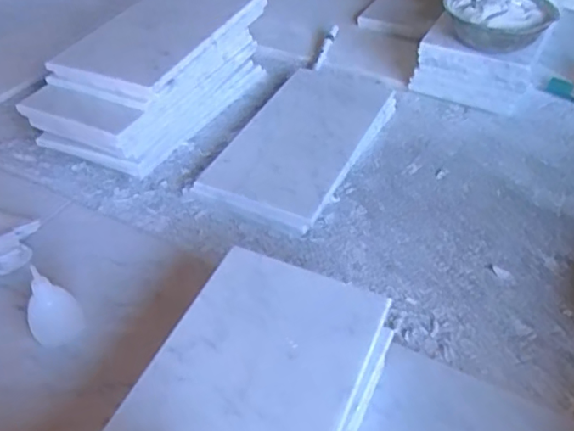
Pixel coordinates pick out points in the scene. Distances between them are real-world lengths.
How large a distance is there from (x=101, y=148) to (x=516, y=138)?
0.563 meters

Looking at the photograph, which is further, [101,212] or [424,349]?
[101,212]

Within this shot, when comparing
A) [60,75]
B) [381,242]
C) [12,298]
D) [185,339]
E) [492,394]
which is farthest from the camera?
[60,75]

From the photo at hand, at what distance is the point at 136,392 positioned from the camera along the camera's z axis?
42.3cm

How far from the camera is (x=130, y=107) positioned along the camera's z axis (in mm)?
682

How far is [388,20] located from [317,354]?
774 millimetres

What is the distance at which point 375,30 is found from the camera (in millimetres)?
1019

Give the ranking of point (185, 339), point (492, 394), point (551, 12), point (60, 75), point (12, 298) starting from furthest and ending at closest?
1. point (551, 12)
2. point (60, 75)
3. point (12, 298)
4. point (492, 394)
5. point (185, 339)

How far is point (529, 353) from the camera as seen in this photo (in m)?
0.542

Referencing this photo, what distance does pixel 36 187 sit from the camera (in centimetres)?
72.3

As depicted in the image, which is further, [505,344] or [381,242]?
[381,242]

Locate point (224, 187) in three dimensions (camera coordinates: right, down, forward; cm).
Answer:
(-7.5, -3.4, 68.1)

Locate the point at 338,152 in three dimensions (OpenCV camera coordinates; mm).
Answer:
(64, -79, 713)

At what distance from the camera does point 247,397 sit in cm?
41.7

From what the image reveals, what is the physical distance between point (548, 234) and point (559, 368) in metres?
0.184

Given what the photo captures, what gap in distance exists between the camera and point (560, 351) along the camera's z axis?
21.34 inches

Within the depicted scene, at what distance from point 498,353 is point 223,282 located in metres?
0.270

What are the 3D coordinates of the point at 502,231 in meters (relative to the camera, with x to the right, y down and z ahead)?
(0.252, 0.018, 0.665)

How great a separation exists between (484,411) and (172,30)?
24.80 inches

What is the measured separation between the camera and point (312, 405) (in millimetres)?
414

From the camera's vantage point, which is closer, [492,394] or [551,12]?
[492,394]

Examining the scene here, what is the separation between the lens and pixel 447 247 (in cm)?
64.0

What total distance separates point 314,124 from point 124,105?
0.244 meters
